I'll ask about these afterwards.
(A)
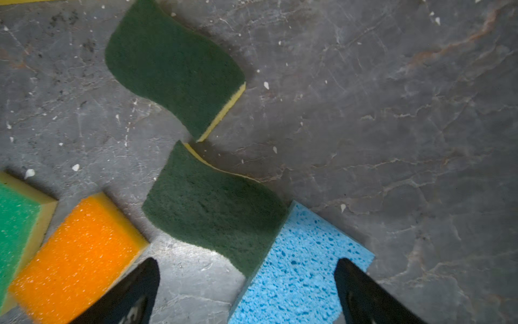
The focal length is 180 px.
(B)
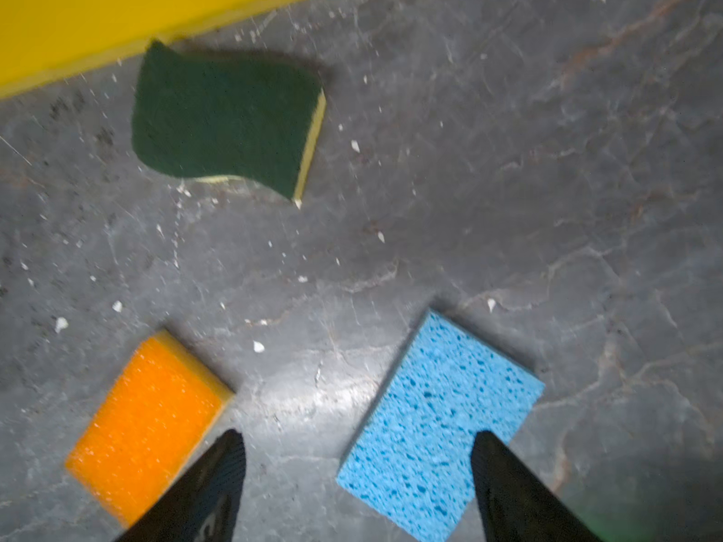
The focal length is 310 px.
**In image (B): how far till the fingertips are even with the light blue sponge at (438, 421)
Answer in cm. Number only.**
6.5

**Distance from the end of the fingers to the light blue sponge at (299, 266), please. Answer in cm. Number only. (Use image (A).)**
8.2

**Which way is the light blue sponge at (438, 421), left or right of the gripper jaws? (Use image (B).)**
right

